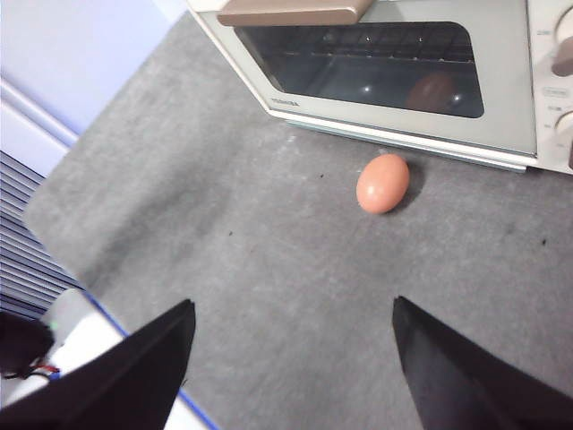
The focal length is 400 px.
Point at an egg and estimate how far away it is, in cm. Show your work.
Location: (385, 178)
Endpoints: (369, 211), (397, 155)
Size in pixels = √((397 − 369)² + (211 − 155)²) = 63 px
Actual size ≈ 5.7 cm
Distance = focal length × actual size ÷ size in pixels = 400 × 5.7 ÷ 63 = 36.2 cm
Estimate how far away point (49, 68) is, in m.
1.257
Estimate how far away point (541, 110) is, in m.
0.250
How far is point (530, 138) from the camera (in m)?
0.281
